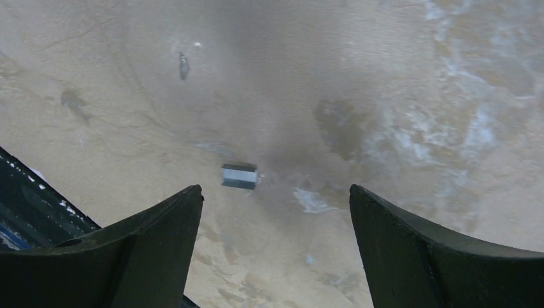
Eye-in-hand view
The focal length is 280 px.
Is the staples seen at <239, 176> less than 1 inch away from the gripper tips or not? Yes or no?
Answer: no
